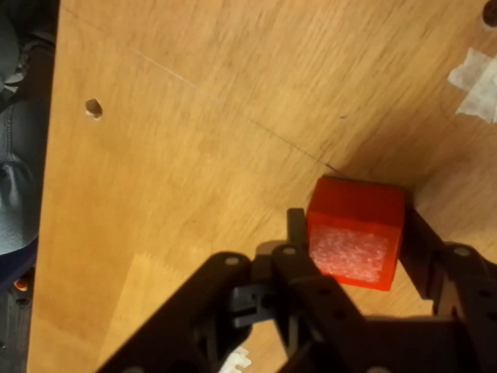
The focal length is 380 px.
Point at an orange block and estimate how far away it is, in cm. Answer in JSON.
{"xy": [354, 218], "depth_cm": 14.6}
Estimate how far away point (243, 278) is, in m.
0.114
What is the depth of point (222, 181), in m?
0.190
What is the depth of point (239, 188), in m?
0.190
